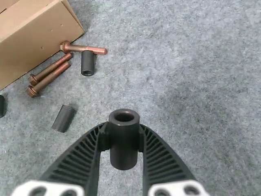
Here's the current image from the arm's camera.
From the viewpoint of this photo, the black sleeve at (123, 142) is 12.0cm away.
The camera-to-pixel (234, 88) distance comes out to 20.9cm.
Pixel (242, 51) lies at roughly 22.0cm from the camera.
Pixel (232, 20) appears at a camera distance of 23.6cm.
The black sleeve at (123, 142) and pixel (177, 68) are 14.8cm apart.
